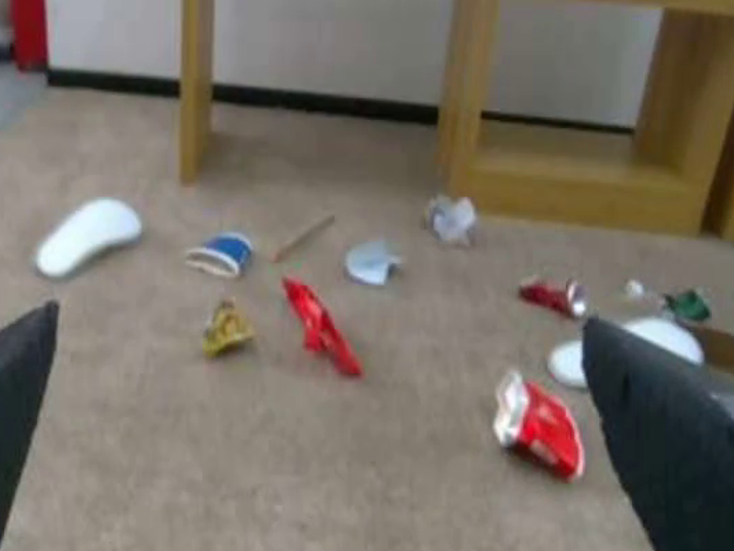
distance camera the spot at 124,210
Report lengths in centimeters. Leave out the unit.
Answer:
133.0
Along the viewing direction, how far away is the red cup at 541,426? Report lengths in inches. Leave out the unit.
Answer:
37.9
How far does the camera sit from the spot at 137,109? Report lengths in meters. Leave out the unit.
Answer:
2.026
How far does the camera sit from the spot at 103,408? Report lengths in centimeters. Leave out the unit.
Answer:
91.0
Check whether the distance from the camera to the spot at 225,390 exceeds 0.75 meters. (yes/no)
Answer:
yes
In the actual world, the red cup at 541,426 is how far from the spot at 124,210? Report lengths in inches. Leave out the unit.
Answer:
33.9
